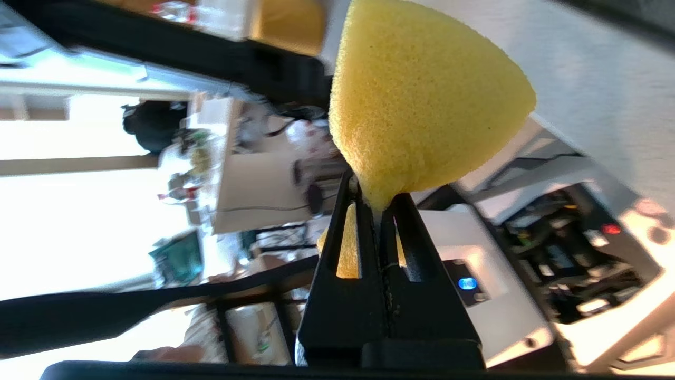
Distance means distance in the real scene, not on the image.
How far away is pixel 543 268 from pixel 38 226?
379.5 cm

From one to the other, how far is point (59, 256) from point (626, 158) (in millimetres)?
3999

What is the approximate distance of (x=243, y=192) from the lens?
172.5 cm

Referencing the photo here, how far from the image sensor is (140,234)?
11.328ft

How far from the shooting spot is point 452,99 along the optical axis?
92 millimetres

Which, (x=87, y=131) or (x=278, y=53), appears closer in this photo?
(x=278, y=53)

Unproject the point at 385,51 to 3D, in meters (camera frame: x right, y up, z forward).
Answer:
(0.012, 0.036, 0.088)

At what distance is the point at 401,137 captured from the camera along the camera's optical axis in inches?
3.69

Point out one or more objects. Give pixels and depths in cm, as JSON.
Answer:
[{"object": "sponge", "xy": [422, 100], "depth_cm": 9.1}]

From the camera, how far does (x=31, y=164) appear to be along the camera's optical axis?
3007mm

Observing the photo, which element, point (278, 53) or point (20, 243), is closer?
point (278, 53)

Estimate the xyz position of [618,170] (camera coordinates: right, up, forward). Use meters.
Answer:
(0.261, 0.020, 0.315)

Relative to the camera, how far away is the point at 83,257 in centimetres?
320.8

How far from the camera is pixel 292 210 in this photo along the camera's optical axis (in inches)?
74.84

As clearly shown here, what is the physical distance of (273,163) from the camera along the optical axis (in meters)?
2.082

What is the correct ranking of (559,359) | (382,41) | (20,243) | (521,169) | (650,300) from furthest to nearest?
(20,243) > (521,169) > (650,300) > (559,359) > (382,41)

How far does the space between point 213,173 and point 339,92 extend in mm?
1595
